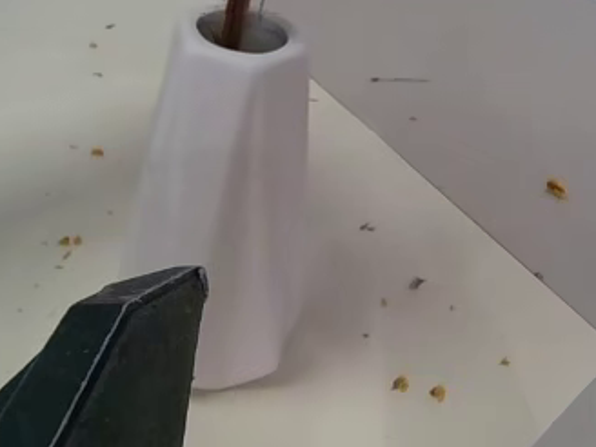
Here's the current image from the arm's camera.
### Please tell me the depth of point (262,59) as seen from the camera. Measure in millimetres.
That's 223 millimetres.

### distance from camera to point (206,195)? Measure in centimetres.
The depth is 24.4 centimetres.

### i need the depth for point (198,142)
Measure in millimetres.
Roughly 237 millimetres from the viewpoint.

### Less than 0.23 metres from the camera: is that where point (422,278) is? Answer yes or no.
No.

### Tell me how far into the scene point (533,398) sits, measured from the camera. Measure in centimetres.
I'd estimate 32.5 centimetres.

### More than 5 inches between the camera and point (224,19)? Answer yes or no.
Yes.

